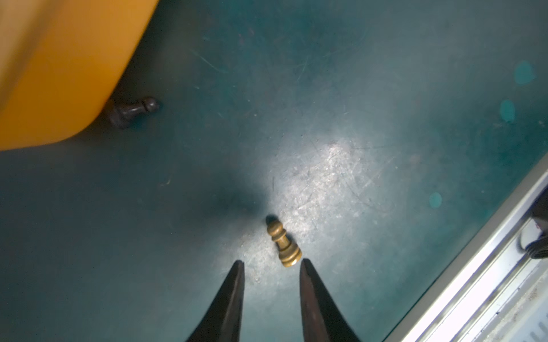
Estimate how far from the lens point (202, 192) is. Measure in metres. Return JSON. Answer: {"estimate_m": 0.123}
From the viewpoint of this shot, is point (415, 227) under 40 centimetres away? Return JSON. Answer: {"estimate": true}
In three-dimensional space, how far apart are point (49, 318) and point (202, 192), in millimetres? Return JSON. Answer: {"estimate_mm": 121}
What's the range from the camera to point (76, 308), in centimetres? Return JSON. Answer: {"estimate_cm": 12.2}
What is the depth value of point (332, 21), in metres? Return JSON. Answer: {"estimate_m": 0.121}
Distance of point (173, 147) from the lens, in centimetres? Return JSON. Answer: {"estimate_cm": 11.8}
